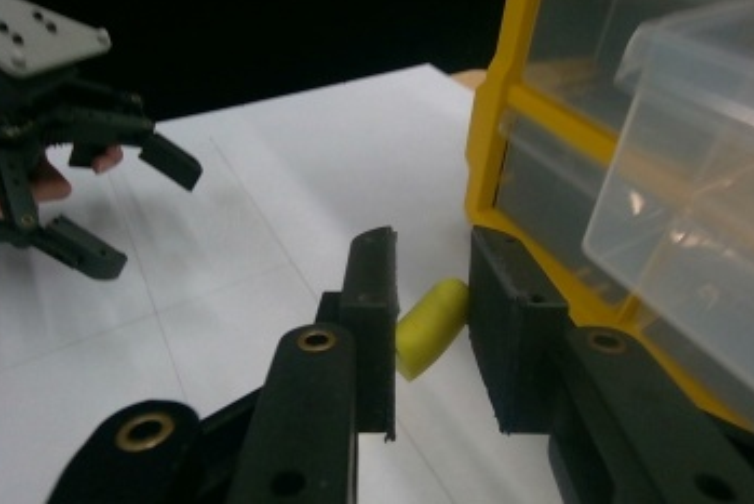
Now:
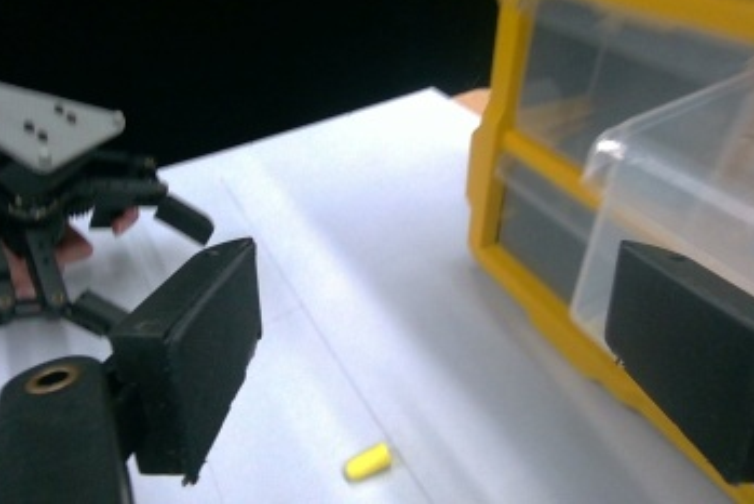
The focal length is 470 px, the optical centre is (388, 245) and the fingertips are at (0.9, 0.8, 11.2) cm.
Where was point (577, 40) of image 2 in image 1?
out of view
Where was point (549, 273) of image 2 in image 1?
[548, 238]
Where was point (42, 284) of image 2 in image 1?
[10, 206]
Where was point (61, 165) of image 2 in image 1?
[38, 72]
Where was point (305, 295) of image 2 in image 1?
[295, 251]
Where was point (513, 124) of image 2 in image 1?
[519, 77]
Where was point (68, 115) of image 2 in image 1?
[47, 23]
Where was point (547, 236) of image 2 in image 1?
[547, 201]
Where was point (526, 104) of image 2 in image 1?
[533, 59]
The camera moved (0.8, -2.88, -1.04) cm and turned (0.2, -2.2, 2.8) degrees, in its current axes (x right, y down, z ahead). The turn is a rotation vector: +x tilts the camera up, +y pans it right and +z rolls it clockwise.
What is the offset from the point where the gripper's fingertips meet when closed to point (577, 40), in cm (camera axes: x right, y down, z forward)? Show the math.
Same point in image 1: out of view, so can't triangulate
Depth ~ 21.9 cm
Right of the camera = (x - centre x) * depth / focal length = (577 - 388) * 21.9 / 470 = 8.8 cm
Down from the camera = (y - centre y) * depth / focal length = (40 - 245) * 21.9 / 470 = -9.6 cm
From the fingertips = (right, down, depth) - fingertips = (8.8, -9.6, 21.9) - (0.9, 0.8, 11.2) = (7.9, -10.4, 10.7) cm
Between the fingers? no
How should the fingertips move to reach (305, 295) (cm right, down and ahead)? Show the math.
Same point in image 1: (295, 251)
Lens distortion: small
With the camera's turn undone = (295, 251) rotated by (-0.2, 2.2, -2.8) degrees = (314, 257)
Shift in y = 257 - 295 = -38 px
Pixels from centre = 257 - 245 = 12 px
Depth = (focal length * move down - pixels from centre * move ahead) / shift = (470 * (-2.88) - 12 * (-1.04)) / (-38) = (-1353.6 - (-12.48)) / (-38) = -1341.12 / (-38) = 35.3 cm
Right of the camera = (x - centre x) * depth / focal length = (305 - 388) * 35.3 / 470 = -6.2 cm
Down from the camera = (y - centre y) * depth / focal length = (295 - 245) * 35.3 / 470 = 3.8 cm
From the fingertips = (right, down, depth) - fingertips = (-6.2, 3.8, 35.3) - (0.9, 0.8, 11.2) = (-7.1, 3.0, 24.1) cm
Between the fingers? no
